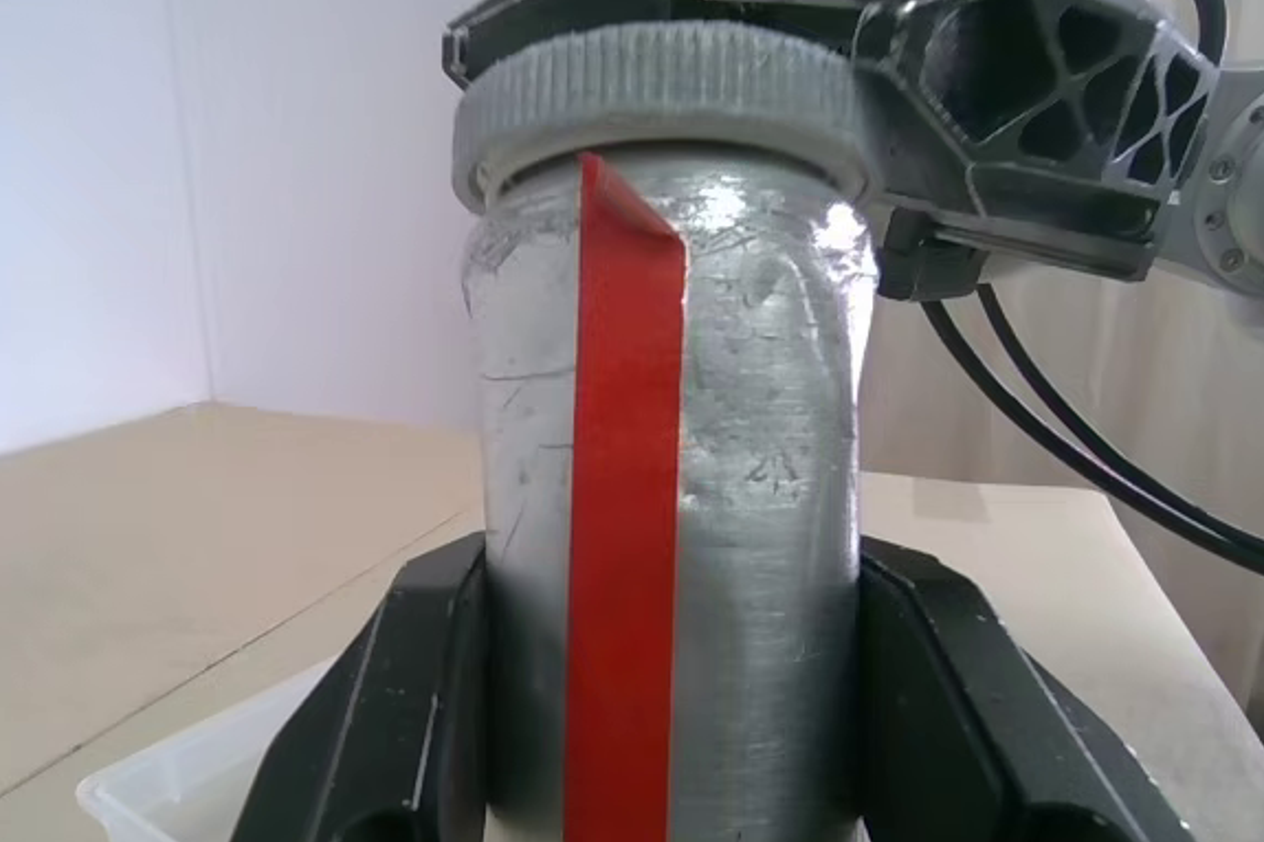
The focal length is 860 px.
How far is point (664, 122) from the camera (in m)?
0.073
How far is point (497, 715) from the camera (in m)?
0.081
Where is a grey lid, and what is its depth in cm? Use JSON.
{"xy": [658, 82], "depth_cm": 7.2}
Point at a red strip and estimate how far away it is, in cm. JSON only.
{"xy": [629, 258], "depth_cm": 7.3}
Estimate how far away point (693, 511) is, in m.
0.073
